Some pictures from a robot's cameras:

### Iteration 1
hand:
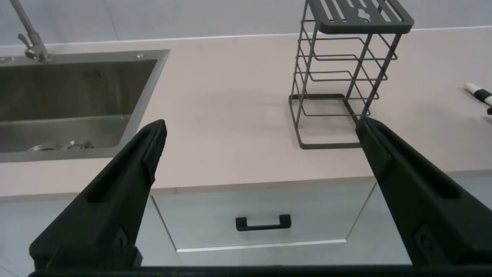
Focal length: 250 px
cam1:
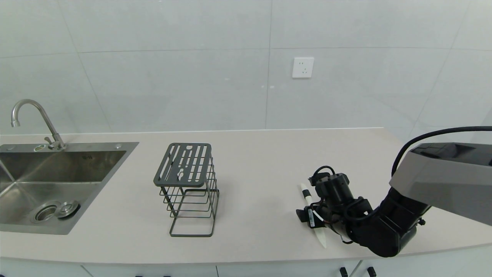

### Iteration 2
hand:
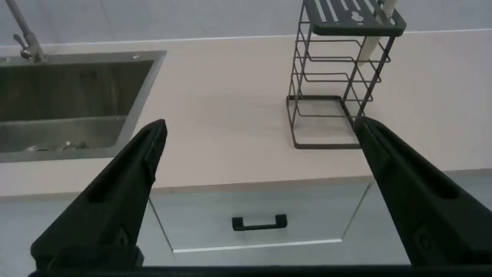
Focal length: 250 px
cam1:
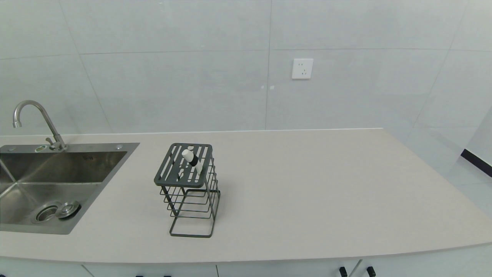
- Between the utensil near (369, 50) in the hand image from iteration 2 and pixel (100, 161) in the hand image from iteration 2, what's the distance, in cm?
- Around 45.6cm.
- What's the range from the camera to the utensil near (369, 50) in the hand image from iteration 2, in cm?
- Around 37.5cm.
